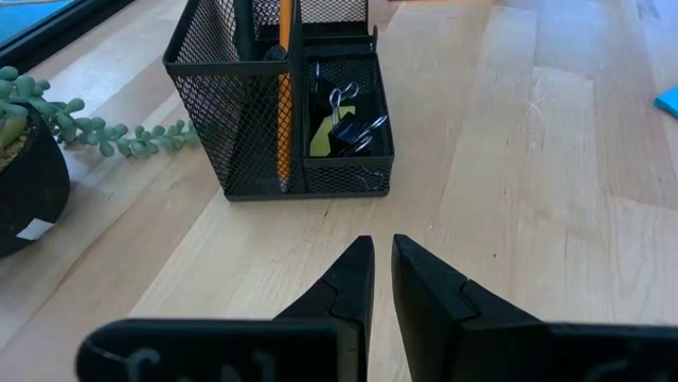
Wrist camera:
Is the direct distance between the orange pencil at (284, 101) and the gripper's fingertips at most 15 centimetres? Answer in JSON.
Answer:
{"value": true}
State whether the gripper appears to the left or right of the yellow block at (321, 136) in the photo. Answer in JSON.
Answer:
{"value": "right"}
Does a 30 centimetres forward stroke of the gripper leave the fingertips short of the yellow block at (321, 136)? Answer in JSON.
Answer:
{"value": false}
